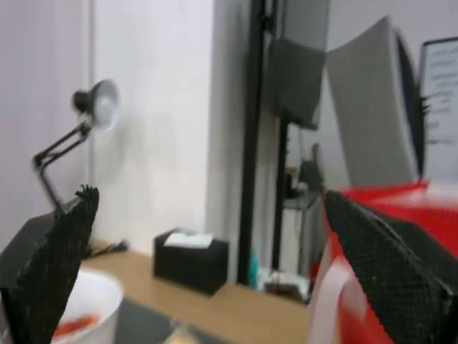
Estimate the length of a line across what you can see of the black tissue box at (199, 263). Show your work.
Actual size ≈ 21.9 cm
Edge pixels: (154, 250), (227, 271)
Apparent size = √((227 - 154)² + (271 - 250)²) = 76 px
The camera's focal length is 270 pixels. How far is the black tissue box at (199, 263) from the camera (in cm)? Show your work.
Distance = focal length × actual size / apparent size = 270 × 21.9 / 76 = 77.8 cm
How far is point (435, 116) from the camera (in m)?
2.19
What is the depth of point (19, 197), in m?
1.11
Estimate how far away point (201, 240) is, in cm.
78.7
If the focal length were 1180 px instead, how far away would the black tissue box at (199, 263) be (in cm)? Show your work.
Distance = focal length × actual size / apparent size = 1180 × 21.9 / 76 = 340.0 cm
